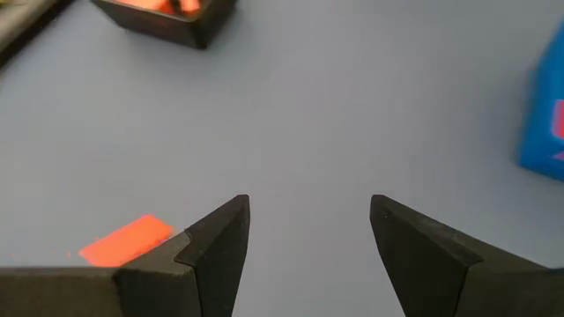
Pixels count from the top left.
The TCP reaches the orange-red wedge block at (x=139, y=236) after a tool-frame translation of 13 cm left, 8 cm down and 9 cm forward.
